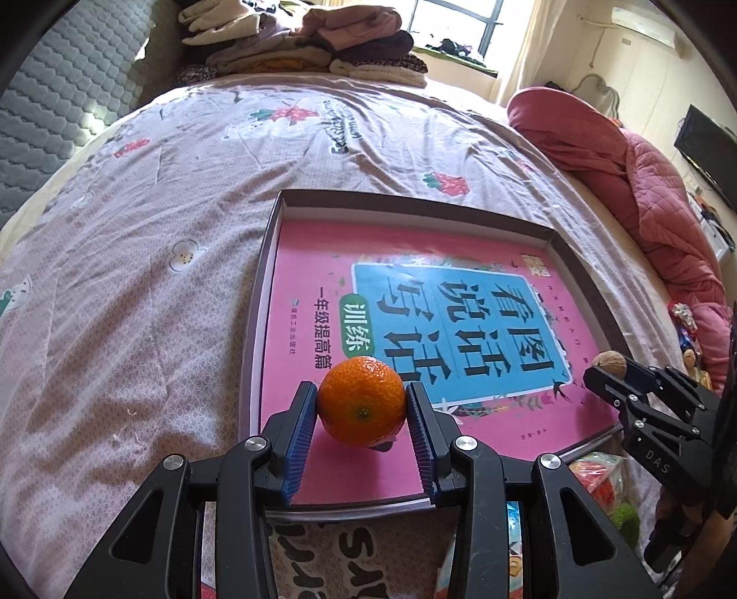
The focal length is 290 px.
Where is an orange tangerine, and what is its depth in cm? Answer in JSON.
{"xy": [362, 401], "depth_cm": 10.8}
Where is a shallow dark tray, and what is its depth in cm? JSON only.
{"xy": [260, 295], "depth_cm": 16.1}
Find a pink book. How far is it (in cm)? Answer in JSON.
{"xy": [323, 258], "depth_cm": 21.1}
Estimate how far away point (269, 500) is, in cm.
6.4
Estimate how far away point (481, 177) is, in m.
0.363
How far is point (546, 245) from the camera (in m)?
0.278
